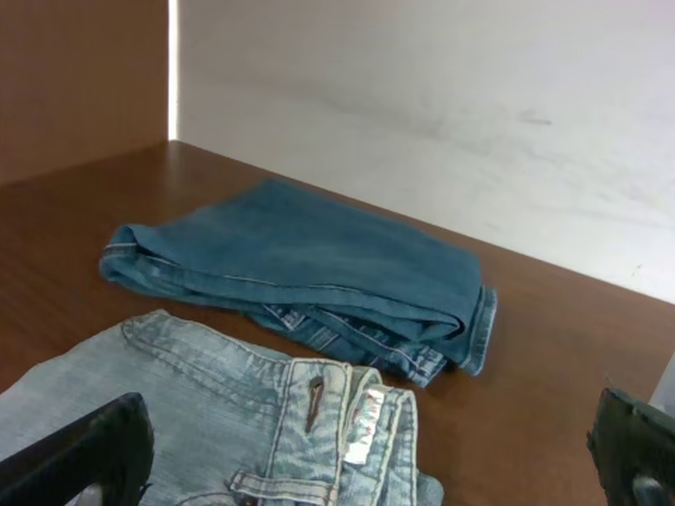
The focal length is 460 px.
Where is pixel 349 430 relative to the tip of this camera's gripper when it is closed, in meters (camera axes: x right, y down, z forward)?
(-0.001, 0.062, 0.152)

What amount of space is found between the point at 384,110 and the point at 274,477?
48.2 centimetres

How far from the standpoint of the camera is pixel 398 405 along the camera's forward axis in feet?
0.84

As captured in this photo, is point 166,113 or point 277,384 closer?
point 277,384

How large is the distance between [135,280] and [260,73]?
0.39 meters

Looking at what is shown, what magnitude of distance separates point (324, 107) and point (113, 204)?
0.29 m

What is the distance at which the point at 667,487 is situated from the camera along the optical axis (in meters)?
0.07

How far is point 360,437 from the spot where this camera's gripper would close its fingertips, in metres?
0.16

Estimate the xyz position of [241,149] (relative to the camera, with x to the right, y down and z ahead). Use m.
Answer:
(-0.145, -0.158, 0.716)

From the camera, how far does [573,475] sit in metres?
0.30

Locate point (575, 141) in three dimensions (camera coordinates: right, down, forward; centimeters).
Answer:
(28.3, -13.3, 51.7)

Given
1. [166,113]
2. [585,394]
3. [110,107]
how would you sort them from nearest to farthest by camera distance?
[585,394]
[110,107]
[166,113]

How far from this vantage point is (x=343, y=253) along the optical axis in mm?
440

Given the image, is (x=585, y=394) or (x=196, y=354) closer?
(x=196, y=354)

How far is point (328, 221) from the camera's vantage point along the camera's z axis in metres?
0.52

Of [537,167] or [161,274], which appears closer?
[161,274]

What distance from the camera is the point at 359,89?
0.60 meters

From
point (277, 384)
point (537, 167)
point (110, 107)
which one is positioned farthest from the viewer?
point (110, 107)

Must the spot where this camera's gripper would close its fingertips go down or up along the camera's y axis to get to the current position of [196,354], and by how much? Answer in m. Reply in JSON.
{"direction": "down", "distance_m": 0.031}

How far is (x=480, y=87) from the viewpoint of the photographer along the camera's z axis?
1.768 feet

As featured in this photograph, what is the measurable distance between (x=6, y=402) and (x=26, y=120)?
15.61 inches

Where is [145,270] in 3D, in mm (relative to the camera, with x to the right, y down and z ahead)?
(-150, 14, 374)

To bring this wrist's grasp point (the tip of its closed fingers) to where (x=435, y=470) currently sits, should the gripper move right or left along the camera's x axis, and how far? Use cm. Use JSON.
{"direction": "right", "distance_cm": 5.6}

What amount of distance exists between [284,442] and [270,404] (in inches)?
1.11

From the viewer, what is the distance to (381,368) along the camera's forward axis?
0.34 metres

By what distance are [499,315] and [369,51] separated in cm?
36.4

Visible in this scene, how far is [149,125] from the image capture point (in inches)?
27.57
